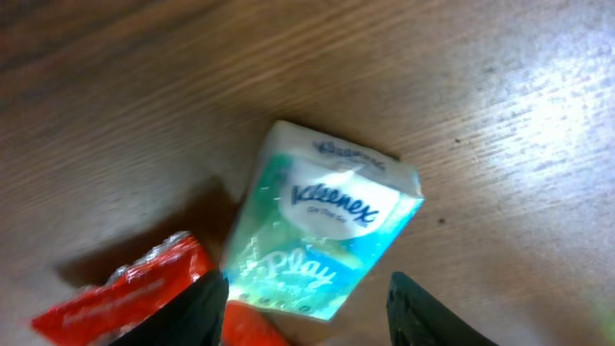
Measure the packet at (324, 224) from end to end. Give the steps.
True span ≈ 7.0 cm
Endpoints: (293, 312), (353, 144)
Span in pixels = √((353 − 293)² + (312 − 144)²) = 178 px
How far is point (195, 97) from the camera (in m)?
0.111
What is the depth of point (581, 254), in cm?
14.5
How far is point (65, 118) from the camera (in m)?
0.117
